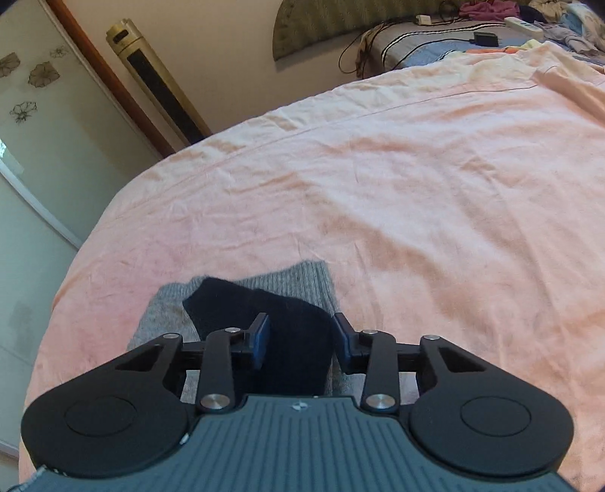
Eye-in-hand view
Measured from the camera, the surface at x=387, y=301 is 0.185 metres away.
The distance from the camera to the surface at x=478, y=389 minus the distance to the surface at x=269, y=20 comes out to -0.793 metres.
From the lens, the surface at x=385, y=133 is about 0.300 metres away.
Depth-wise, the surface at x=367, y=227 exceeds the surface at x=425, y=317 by 0.064 metres.
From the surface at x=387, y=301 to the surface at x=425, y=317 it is 0.030 metres.
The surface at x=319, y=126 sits 0.375 metres from the camera.
